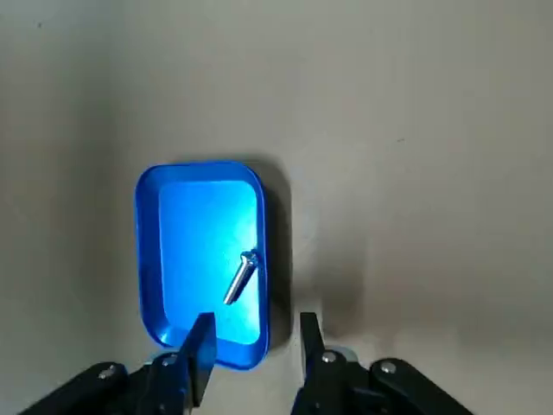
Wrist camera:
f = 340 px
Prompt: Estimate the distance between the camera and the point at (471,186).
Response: 12.7 centimeters

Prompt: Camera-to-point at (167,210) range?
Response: 19.8 centimeters

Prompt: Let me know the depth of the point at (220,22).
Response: 17.5 centimeters

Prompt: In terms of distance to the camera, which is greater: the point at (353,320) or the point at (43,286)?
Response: The point at (43,286)

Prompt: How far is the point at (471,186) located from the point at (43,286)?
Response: 31.6 centimeters

